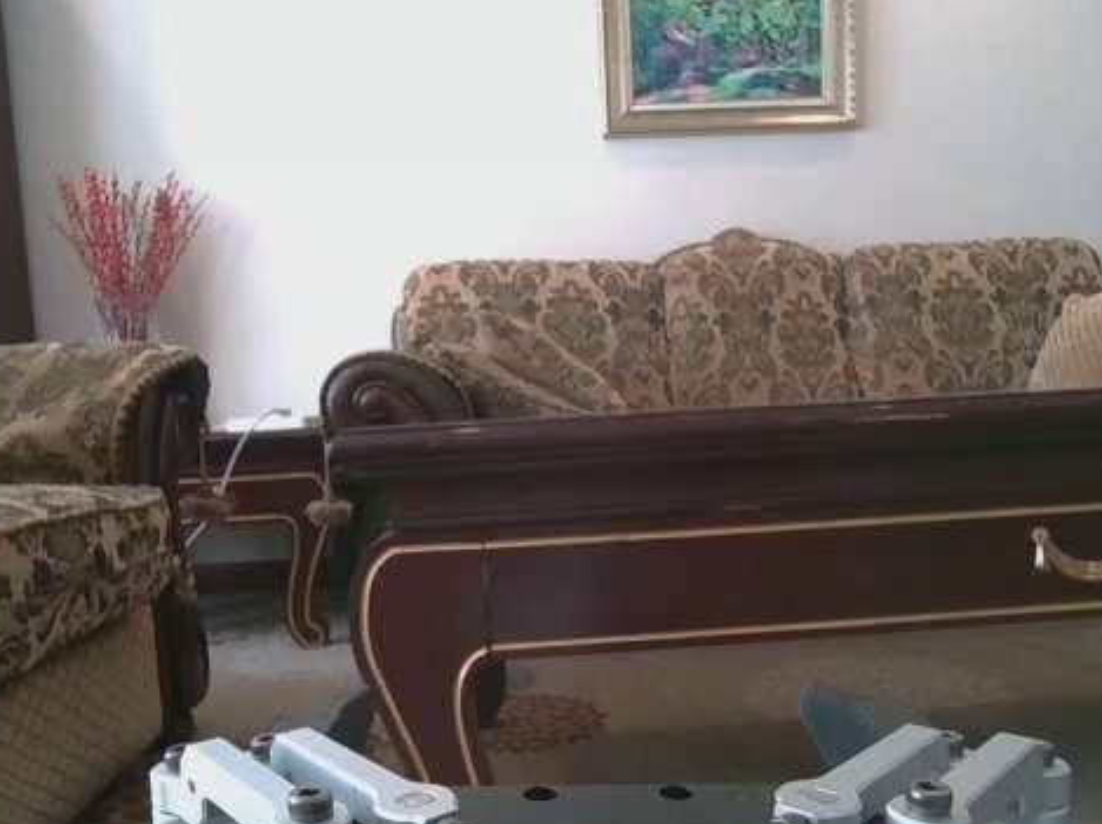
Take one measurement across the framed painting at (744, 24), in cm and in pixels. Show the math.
True span ≈ 77.6 cm
Opposite edges: (603, 27), (854, 23)
Span in pixels = √((854 − 603)² + (27 − 23)²) = 251 px
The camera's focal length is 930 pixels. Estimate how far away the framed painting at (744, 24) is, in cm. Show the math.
Distance from the camera = focal length × true span ÷ span in pixels = 930 × 77.6 ÷ 251 = 287.5 cm
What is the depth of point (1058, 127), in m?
2.90
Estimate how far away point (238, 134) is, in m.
2.79
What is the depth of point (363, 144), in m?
2.81
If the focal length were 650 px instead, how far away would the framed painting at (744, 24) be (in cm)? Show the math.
Distance from the camera = focal length × true span ÷ span in pixels = 650 × 77.6 ÷ 251 = 201.0 cm
